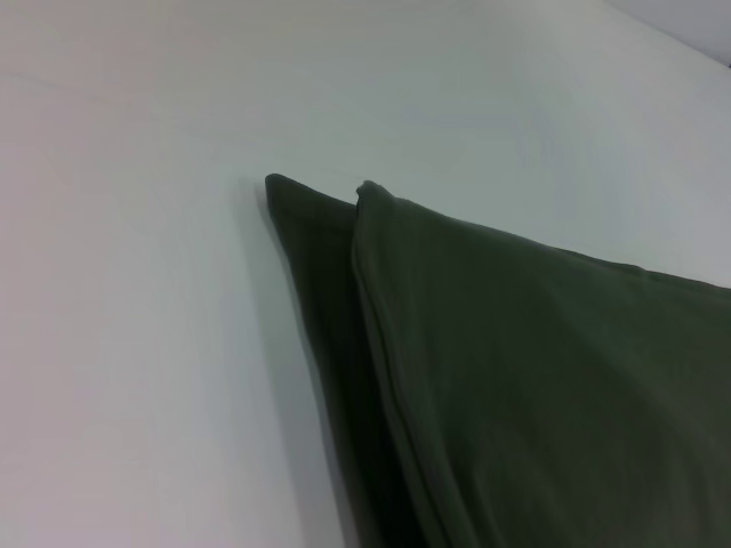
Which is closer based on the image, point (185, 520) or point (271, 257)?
point (185, 520)

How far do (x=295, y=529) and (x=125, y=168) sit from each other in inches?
6.15

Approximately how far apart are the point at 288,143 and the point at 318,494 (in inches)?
7.36

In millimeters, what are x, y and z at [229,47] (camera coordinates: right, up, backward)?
(-70, 126, -383)

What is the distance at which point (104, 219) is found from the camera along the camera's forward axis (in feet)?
0.830

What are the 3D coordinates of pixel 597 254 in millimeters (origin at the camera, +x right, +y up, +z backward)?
(142, 14, -415)

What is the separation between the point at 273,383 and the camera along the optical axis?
0.238 m

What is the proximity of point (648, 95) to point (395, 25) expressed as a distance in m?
0.328

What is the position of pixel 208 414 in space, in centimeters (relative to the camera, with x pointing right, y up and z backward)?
(-4.6, -4.3, -21.7)

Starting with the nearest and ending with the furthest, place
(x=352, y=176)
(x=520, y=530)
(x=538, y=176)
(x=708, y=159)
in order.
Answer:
(x=520, y=530) → (x=352, y=176) → (x=538, y=176) → (x=708, y=159)

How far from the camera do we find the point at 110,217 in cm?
25.5

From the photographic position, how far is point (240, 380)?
0.232m

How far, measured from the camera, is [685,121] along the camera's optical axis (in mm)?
712

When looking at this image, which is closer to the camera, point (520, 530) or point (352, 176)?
point (520, 530)

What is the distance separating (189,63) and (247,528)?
243mm

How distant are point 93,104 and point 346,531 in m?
0.202

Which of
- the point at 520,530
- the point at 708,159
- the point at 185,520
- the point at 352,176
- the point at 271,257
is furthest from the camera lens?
the point at 708,159

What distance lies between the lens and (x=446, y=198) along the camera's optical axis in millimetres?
379

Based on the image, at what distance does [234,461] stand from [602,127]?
0.476 metres

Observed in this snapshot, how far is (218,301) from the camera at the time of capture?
0.824ft

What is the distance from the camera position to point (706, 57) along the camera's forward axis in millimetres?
1006

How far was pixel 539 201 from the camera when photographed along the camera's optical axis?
0.428 meters

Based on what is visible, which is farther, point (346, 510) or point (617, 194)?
point (617, 194)
